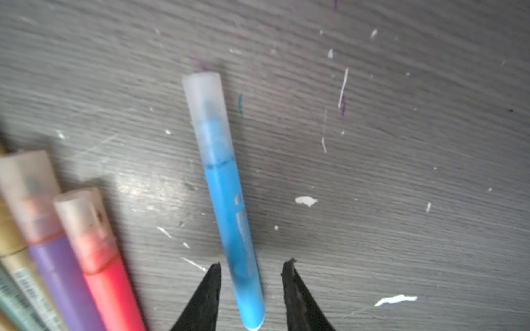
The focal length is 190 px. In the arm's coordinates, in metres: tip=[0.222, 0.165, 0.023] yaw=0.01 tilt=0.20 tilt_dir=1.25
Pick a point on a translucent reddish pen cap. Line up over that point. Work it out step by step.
Translucent reddish pen cap: pixel (80, 207)
Where the gripper would land: (250, 249)
Error right in the picture ≈ -0.076 m
Error up in the picture ≈ 0.036 m
Picture right, in the arm's axes = (cos(yaw), sin(yaw)) = (cos(0.01), sin(0.01)) = (1.000, 0.010)
Picture up, in the arm's axes = (-sin(yaw), cos(yaw)) = (-0.010, 1.000)
Move = error right × picture right + error up × picture up = -0.076 × (1.000, 0.010) + 0.036 × (-0.010, 1.000) = (-0.076, 0.035) m
Target = tip + move = (0.222, 0.165) + (-0.076, 0.035) = (0.146, 0.200) m
Distance to move = √((-0.076)² + 0.035²) = 0.084 m
Lined up already (within 0.02 m)? 0.084 ≥ 0.02, so no
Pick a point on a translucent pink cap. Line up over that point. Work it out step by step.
Translucent pink cap: pixel (34, 195)
Where the gripper would land: (250, 249)
Error right in the picture ≈ -0.091 m
Error up in the picture ≈ 0.043 m
Picture right, in the arm's axes = (cos(yaw), sin(yaw)) = (cos(0.01), sin(0.01)) = (1.000, 0.010)
Picture up, in the arm's axes = (-sin(yaw), cos(yaw)) = (-0.010, 1.000)
Move = error right × picture right + error up × picture up = -0.091 × (1.000, 0.010) + 0.043 × (-0.010, 1.000) = (-0.091, 0.042) m
Target = tip + move = (0.222, 0.165) + (-0.091, 0.042) = (0.131, 0.207) m
Distance to move = √((-0.091)² + 0.042²) = 0.100 m
Lined up already (within 0.02 m)? 0.100 ≥ 0.02, so no
